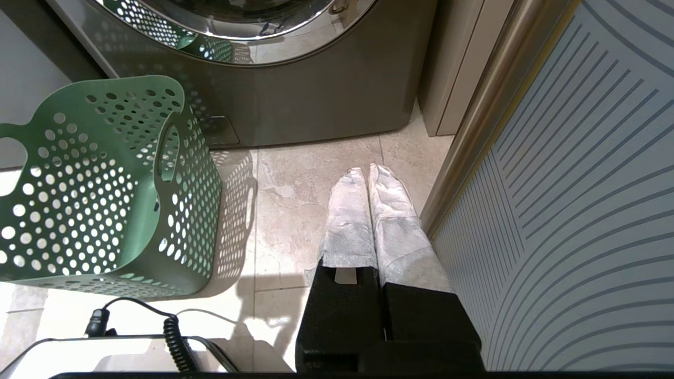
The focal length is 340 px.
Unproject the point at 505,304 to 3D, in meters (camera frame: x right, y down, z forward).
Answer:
(0.193, 0.134, 0.392)

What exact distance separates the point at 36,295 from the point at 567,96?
104.5 cm

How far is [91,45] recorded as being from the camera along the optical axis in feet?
2.066

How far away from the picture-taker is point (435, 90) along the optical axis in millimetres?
823

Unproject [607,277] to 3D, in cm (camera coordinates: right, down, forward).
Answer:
(19.0, 6.3, 23.7)

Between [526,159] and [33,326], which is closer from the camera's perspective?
[526,159]

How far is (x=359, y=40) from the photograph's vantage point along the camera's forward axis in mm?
646

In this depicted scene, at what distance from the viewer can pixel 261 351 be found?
2.245 feet

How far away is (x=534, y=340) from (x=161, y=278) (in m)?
0.550

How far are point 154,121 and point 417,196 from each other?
0.630 m

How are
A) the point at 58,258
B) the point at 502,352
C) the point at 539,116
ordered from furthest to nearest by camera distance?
1. the point at 58,258
2. the point at 502,352
3. the point at 539,116

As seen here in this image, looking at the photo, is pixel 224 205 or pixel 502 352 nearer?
pixel 502 352

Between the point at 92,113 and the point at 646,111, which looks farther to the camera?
the point at 92,113

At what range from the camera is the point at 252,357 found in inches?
26.70

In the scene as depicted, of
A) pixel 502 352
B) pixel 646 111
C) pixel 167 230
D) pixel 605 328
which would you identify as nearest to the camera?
pixel 646 111

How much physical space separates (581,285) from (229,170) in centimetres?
80.8

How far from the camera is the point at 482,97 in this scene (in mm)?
284

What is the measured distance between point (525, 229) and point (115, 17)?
0.695 m

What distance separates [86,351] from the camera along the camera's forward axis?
2.223 ft

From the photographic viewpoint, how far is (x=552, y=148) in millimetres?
285

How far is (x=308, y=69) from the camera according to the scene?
694 millimetres

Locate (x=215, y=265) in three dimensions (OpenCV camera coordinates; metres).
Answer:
(-0.288, 0.176, 0.782)

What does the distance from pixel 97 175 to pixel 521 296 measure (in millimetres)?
822
